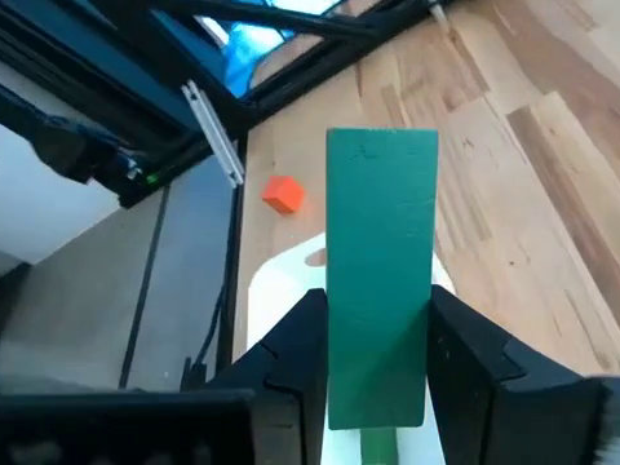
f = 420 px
Question: Work out which of the green block located at column 382, row 273 and the spot at column 601, row 38 is closer to the camera.
Answer: green block located at column 382, row 273

Question: Which of the spot at column 562, row 246 and the spot at column 222, row 129 is the camera farther from?
Answer: spot at column 222, row 129

Question: How much distance separates the camera from the spot at column 606, row 297, in m? Roughly is fine.
Answer: 0.25

